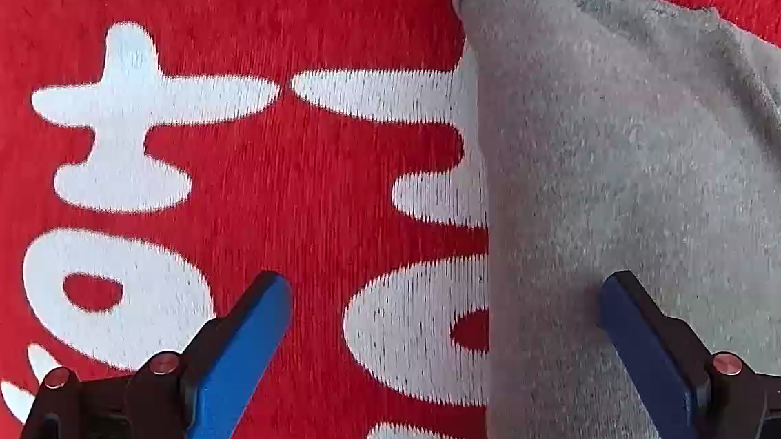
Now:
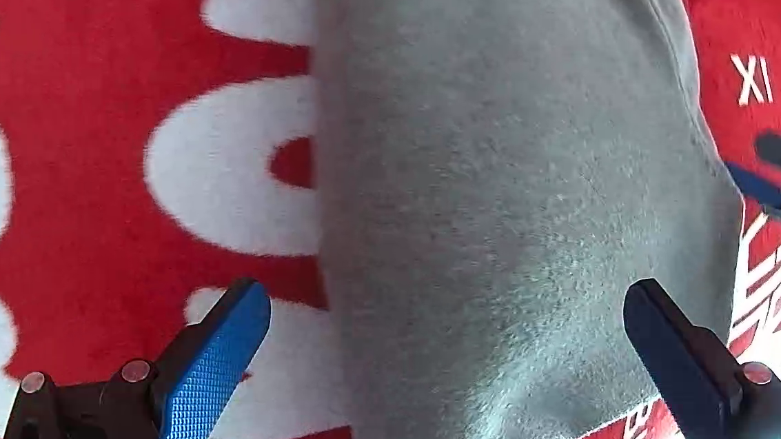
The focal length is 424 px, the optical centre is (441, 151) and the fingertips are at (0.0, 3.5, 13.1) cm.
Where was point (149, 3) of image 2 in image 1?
[341, 186]
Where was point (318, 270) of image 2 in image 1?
[485, 416]
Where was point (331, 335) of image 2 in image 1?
out of view
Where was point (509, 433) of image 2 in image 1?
out of view
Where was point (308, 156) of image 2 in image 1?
[487, 324]
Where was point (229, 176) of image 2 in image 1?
[416, 338]
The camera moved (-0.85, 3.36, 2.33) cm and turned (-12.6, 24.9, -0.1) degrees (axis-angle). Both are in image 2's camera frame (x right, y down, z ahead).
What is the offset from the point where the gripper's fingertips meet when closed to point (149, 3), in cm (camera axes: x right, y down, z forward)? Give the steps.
Same point in image 1: (341, 186)
Lens distortion: too large to triangulate
Depth ~ 12.5 cm
Right of the camera ~ -11.0 cm
Down from the camera ~ -5.6 cm
From the fingertips = (right, down, depth) - fingertips = (-11.0, -5.6, 12.5) - (0.0, 3.5, 13.1) = (-11.0, -9.1, -0.6) cm
Would closing now pinch that exact spot? no
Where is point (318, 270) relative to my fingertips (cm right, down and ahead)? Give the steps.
Same point in image 1: (485, 416)
Lens distortion: too large to triangulate
Depth ~ 14.2 cm
Right of the camera ~ -4.4 cm
Down from the camera ~ 4.2 cm
From the fingertips = (right, down, depth) - fingertips = (-4.4, 4.2, 14.2) - (0.0, 3.5, 13.1) = (-4.4, 0.7, 1.1) cm
Would closing now pinch that exact spot? maybe
